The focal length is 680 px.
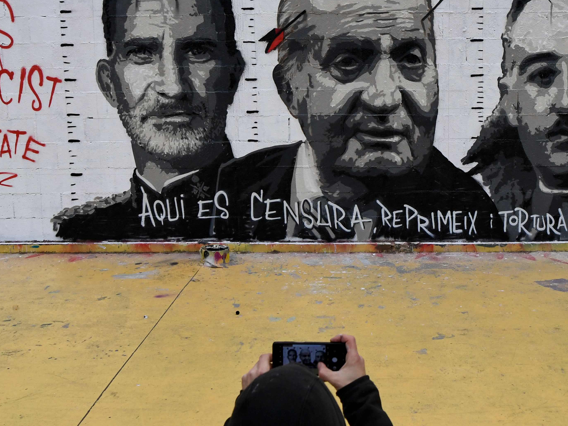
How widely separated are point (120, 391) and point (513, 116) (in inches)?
183

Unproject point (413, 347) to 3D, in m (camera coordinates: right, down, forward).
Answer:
(0.86, 0.88, 4.43)

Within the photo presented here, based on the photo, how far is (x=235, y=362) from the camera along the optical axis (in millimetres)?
4341

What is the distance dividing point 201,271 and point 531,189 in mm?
3416

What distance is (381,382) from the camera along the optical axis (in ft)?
13.0

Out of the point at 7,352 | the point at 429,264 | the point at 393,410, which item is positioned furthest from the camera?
the point at 429,264

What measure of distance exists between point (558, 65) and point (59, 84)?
5.09 metres

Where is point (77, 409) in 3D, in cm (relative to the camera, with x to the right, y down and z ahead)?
(-111, 106, 384)

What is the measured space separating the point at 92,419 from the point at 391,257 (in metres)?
3.73

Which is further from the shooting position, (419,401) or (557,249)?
(557,249)

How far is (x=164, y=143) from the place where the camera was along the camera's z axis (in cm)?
709

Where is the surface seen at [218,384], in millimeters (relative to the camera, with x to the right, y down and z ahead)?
(-376, 999, 4053)

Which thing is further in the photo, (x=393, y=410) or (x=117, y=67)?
(x=117, y=67)

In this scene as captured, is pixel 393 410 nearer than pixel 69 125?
Yes

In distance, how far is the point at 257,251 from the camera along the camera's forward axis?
7.06 meters

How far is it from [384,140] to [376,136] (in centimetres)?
8

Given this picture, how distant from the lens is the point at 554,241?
6.81 meters

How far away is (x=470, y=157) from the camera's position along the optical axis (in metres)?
6.79

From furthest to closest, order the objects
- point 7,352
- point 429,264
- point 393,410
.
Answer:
point 429,264 > point 7,352 > point 393,410

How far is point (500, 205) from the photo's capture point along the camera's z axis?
6829 millimetres

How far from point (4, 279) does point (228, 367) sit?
307 cm

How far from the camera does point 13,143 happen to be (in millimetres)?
7288

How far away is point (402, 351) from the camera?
4.39 meters
